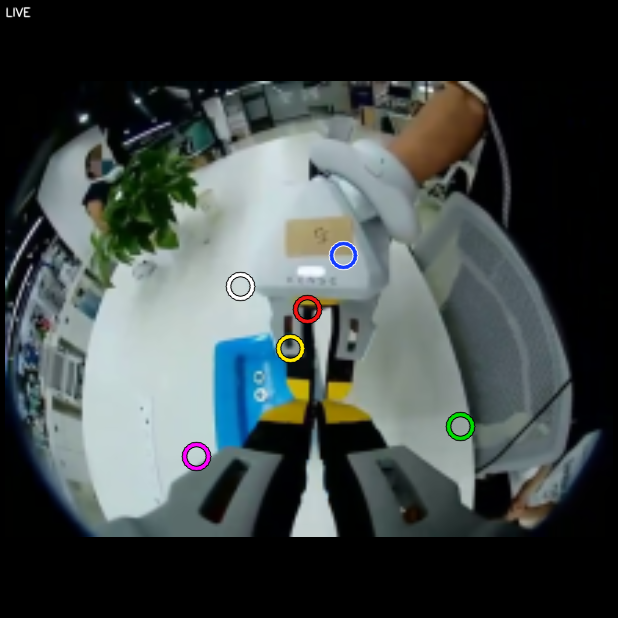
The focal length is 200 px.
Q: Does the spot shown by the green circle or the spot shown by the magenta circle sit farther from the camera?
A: spot shown by the magenta circle
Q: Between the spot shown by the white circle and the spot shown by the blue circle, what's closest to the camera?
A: spot shown by the blue circle
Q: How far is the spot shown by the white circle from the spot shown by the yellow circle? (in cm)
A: 26.7
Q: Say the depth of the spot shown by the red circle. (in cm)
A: 15.7
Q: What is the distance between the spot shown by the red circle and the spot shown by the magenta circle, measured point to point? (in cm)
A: 32.3
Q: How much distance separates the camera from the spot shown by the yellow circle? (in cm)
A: 16.0
